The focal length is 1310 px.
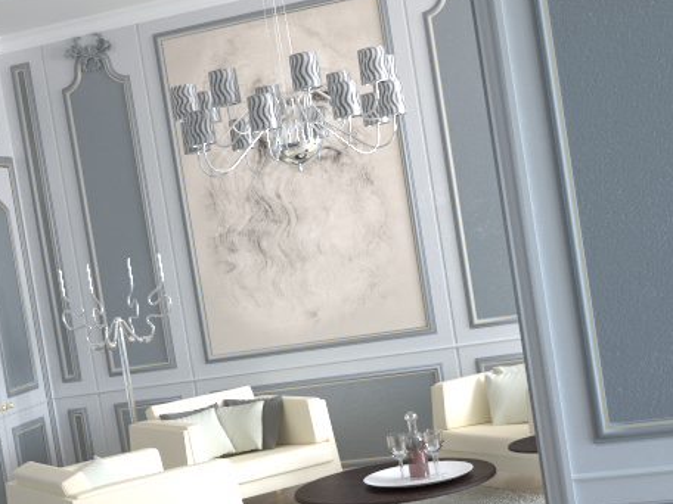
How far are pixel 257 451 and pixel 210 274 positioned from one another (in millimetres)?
1134

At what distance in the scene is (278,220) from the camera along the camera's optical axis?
7.10 metres

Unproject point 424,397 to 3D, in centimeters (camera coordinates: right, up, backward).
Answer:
(46, -77, -697)

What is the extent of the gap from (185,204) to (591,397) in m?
4.31

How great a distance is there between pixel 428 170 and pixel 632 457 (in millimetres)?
3861

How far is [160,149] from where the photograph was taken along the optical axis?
723cm

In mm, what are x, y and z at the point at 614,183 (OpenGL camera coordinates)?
(646, 158, -3158)

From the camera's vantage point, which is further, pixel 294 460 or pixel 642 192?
pixel 294 460

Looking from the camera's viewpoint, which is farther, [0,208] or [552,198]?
[0,208]

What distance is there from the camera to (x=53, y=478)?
479cm

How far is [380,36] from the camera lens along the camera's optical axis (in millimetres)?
6937

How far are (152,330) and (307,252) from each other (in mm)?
954

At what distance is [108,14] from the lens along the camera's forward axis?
7.18 metres

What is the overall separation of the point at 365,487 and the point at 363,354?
147 centimetres

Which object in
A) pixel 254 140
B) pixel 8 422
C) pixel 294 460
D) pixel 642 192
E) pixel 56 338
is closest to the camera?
pixel 642 192

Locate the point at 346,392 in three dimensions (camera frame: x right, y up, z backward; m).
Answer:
(0.05, -0.76, -7.06)

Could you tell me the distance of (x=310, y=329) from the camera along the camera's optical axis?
709 cm

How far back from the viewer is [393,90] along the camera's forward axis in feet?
18.1

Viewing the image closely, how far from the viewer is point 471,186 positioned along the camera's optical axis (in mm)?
6872

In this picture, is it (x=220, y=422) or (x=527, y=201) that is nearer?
(x=527, y=201)

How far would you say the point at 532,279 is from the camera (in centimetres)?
322

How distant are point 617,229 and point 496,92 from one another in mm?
434

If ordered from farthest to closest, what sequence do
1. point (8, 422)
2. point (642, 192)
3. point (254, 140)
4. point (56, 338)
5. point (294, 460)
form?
point (56, 338) → point (8, 422) → point (294, 460) → point (254, 140) → point (642, 192)
